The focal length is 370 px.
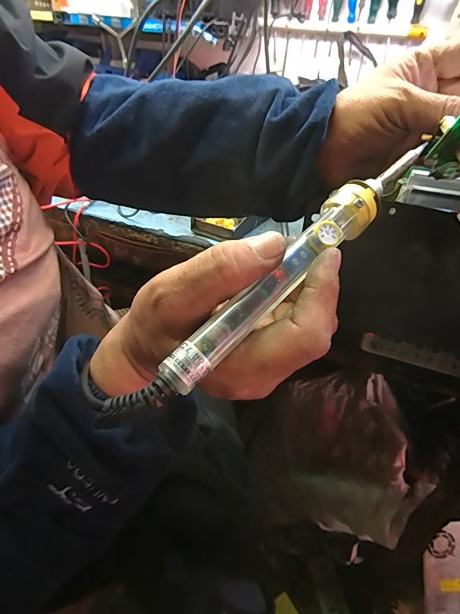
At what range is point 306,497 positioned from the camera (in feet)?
2.69

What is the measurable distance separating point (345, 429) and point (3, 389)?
2.538 ft

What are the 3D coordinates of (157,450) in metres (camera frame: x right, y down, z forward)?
(-0.044, 0.088, 0.223)

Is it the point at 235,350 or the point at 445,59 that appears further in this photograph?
the point at 445,59

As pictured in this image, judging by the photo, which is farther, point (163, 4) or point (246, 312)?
point (163, 4)

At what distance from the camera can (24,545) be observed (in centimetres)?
20.5

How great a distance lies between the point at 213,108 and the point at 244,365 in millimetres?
223

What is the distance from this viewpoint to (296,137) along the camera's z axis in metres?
0.28

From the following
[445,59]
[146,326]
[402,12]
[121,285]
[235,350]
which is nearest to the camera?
[235,350]

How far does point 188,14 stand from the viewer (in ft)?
2.80

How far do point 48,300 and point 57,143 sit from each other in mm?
140

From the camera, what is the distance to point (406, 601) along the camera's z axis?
748 mm

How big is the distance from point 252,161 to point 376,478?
0.72 meters

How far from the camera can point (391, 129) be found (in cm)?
26.5

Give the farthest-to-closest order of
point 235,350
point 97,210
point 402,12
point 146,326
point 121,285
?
point 402,12, point 121,285, point 97,210, point 146,326, point 235,350

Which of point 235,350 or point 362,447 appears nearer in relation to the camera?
point 235,350

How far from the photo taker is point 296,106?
27.9 cm

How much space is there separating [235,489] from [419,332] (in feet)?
0.90

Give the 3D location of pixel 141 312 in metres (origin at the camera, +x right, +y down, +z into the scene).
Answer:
(-0.049, 0.003, 0.200)

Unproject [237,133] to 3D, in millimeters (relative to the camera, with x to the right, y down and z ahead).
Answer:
(6, -139, 292)

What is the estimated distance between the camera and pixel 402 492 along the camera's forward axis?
724 millimetres

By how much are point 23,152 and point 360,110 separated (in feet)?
0.92

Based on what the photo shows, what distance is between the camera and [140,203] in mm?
377
